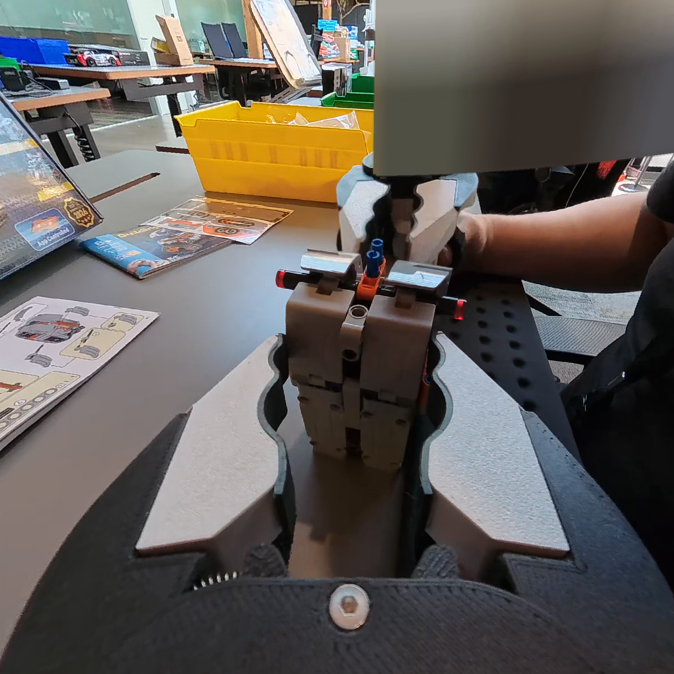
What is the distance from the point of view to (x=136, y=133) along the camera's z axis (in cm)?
459.5

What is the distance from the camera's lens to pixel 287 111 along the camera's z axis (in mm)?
681

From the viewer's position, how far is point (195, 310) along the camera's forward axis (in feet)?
1.102

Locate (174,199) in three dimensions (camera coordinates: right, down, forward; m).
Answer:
(-0.250, -0.211, 0.582)

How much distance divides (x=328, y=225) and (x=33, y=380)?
1.211 ft

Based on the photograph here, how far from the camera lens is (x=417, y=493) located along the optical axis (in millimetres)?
168

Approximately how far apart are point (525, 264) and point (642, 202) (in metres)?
0.118

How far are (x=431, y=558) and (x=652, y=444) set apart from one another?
8.11 inches

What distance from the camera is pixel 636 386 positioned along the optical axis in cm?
20.4

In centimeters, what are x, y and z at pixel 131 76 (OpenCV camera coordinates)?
(-113.4, -144.5, 216.1)

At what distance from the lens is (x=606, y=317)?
151.4 cm

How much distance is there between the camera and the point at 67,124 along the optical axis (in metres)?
1.912

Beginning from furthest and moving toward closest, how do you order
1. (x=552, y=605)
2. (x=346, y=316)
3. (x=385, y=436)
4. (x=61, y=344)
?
(x=61, y=344)
(x=385, y=436)
(x=346, y=316)
(x=552, y=605)

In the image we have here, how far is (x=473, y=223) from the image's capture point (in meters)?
0.322

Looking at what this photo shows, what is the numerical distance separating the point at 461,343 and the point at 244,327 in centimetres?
18.6

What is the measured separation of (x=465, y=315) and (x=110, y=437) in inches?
10.68

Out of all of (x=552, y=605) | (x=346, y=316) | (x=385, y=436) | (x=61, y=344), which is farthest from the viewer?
(x=61, y=344)

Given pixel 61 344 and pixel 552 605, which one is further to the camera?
pixel 61 344

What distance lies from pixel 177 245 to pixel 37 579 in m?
0.361

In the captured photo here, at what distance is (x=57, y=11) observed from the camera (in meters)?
4.337

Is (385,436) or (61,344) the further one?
(61,344)

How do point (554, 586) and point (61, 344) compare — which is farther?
point (61, 344)

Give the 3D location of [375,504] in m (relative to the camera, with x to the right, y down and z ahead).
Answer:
(0.022, 0.093, 0.182)
